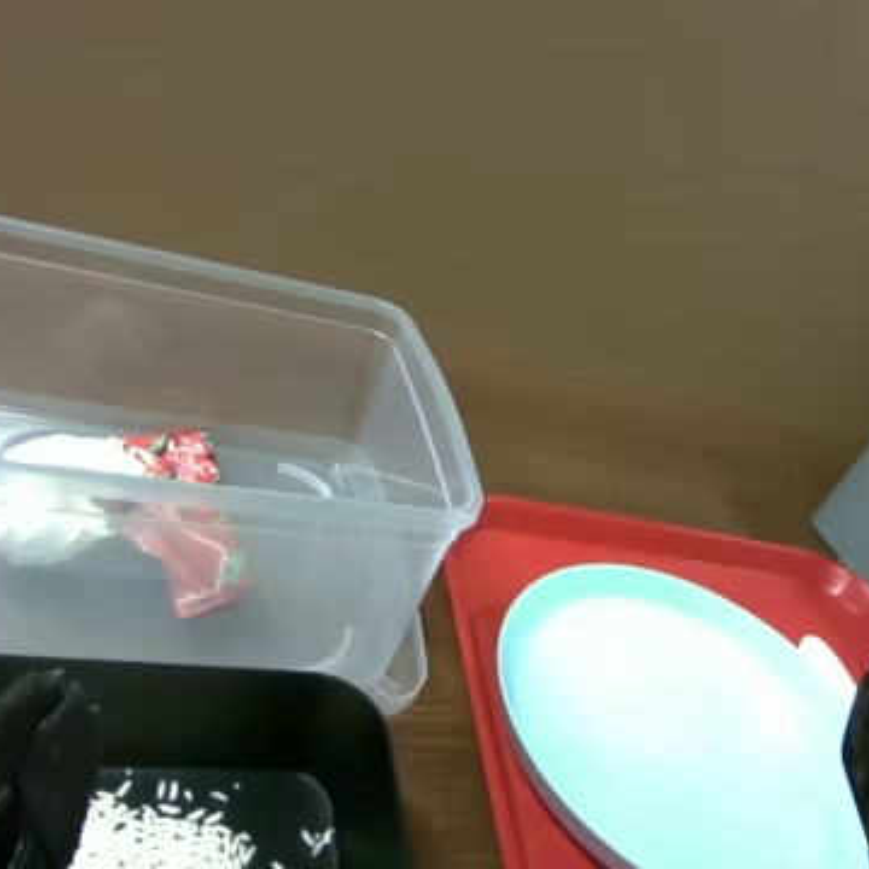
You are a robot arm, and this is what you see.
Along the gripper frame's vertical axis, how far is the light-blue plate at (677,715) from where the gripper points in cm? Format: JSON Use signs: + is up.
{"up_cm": -20.2}
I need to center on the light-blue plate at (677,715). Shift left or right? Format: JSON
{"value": "right"}
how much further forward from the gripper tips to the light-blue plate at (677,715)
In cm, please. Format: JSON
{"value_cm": 19.7}
